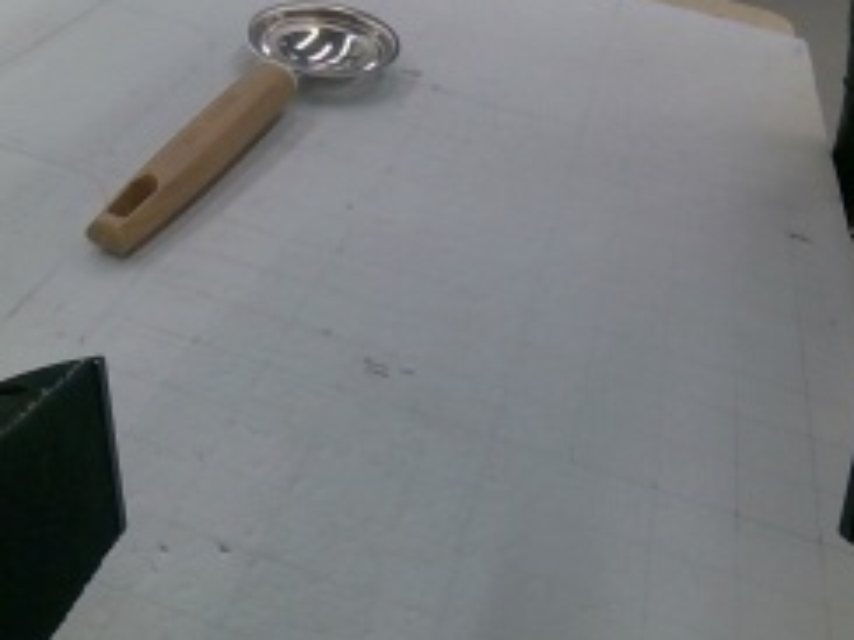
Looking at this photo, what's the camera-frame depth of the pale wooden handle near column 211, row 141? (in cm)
28.4 cm
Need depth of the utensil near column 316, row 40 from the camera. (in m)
0.364 m
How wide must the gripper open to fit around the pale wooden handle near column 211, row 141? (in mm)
21 mm
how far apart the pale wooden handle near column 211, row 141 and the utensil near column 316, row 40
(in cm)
11.1 cm
